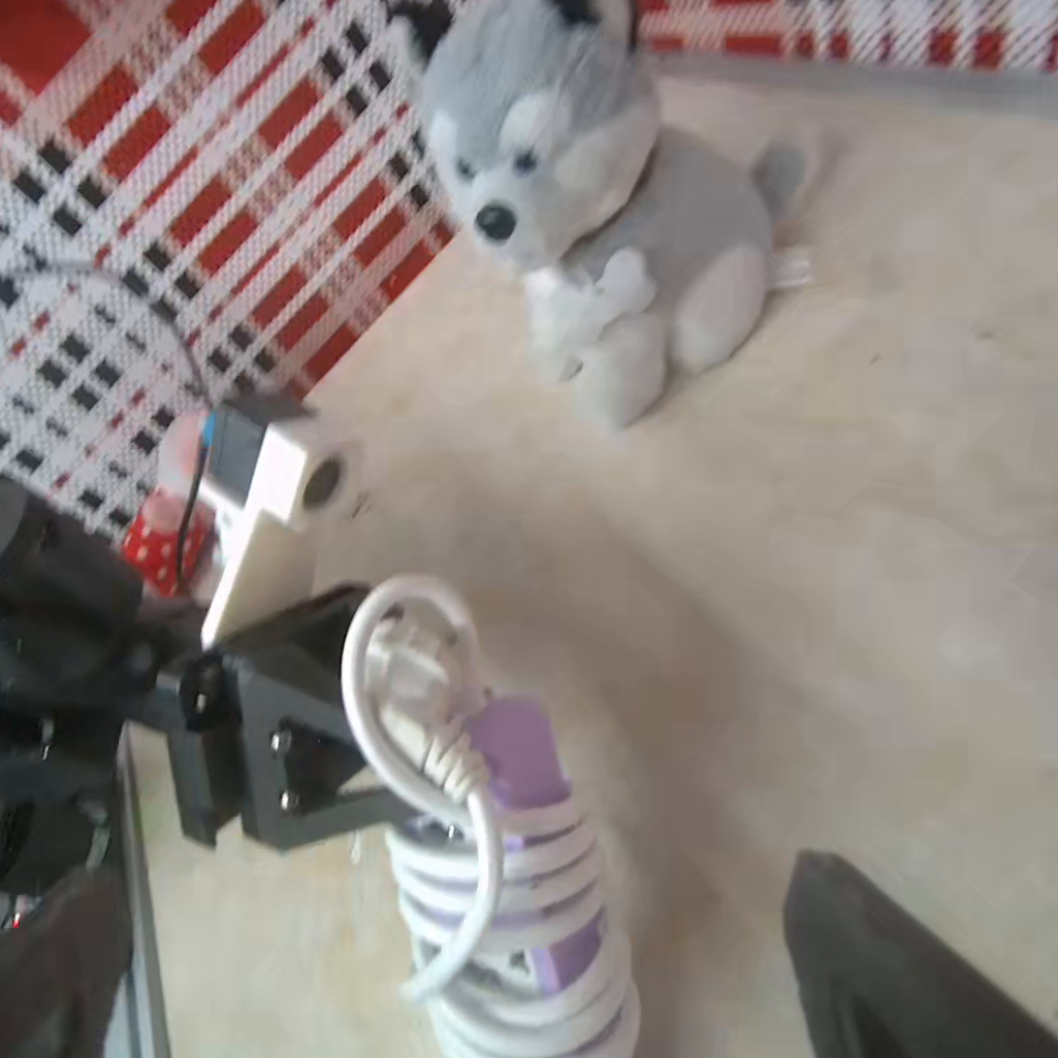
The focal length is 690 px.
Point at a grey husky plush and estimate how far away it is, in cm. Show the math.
Pixel: (602, 201)
Endpoints: (496, 1), (702, 369)
Span in the image = √((702 − 496)² + (369 − 1)²) = 422 px
Real span ≈ 21.6 cm
Depth = focal length × real span / span in the image = 690 × 21.6 / 422 = 35.3 cm
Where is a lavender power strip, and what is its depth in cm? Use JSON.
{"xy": [513, 727], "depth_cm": 22.8}
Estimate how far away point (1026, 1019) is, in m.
0.07
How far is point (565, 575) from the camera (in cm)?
41.5
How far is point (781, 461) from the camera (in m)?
0.37
